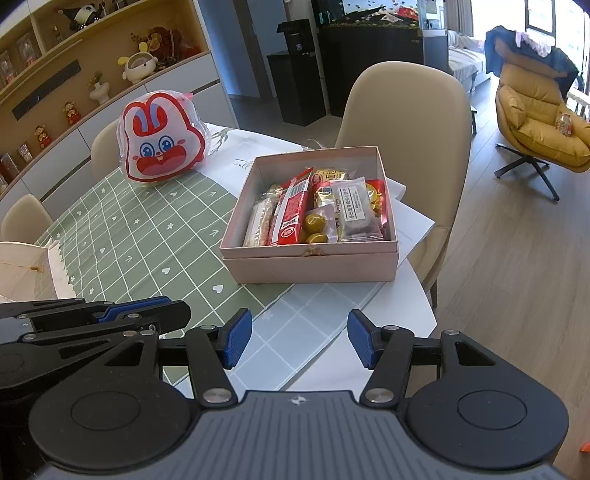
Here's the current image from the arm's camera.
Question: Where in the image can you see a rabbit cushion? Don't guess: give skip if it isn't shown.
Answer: (x=162, y=139)

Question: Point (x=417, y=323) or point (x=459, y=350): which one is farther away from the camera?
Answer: Point (x=417, y=323)

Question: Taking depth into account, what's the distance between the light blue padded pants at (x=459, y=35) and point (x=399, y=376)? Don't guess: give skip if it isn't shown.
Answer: skip

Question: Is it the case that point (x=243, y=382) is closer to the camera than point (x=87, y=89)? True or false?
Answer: True

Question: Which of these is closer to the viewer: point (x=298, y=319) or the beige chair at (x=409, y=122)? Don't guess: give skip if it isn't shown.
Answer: Point (x=298, y=319)

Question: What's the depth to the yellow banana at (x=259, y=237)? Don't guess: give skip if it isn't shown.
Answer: skip

